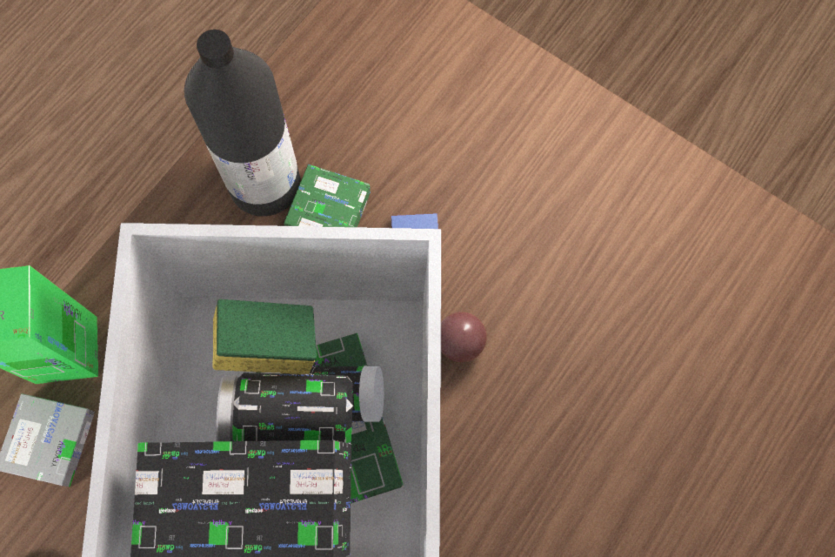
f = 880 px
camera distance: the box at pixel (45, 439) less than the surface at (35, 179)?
Yes.
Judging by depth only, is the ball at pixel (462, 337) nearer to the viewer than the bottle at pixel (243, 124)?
No.
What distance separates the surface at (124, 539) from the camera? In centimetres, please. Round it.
Approx. 82 cm.
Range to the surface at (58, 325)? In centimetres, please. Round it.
Approx. 90 cm.
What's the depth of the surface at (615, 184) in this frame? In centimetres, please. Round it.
Approx. 109 cm.
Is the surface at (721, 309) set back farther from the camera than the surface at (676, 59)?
No.
